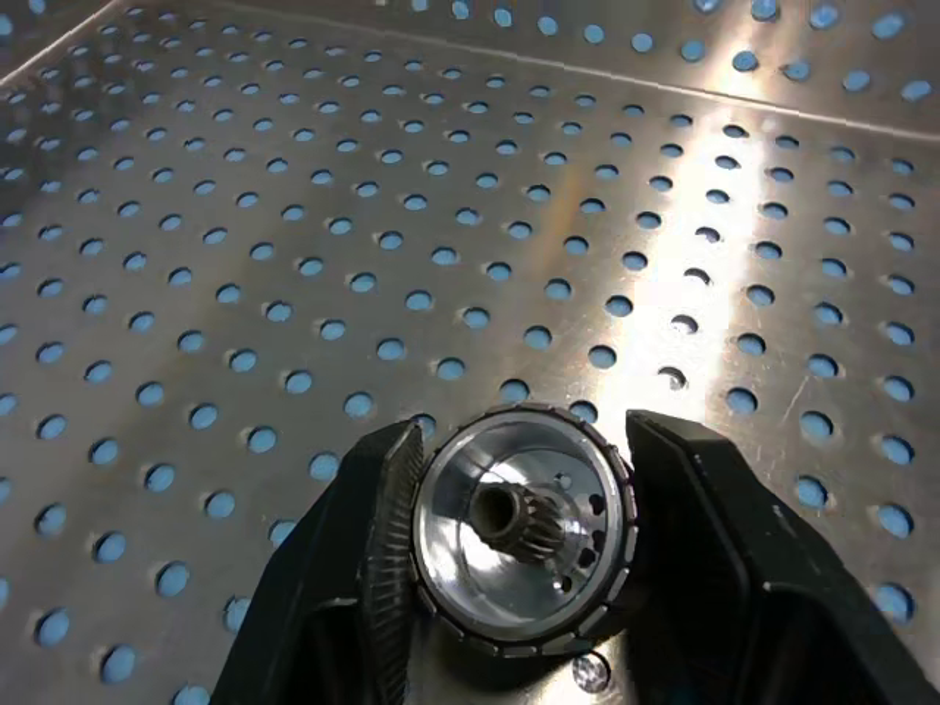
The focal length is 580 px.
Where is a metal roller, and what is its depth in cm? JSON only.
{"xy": [519, 547], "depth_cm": 8.8}
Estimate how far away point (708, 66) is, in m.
0.19
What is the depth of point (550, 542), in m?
0.09
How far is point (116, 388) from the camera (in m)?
0.14
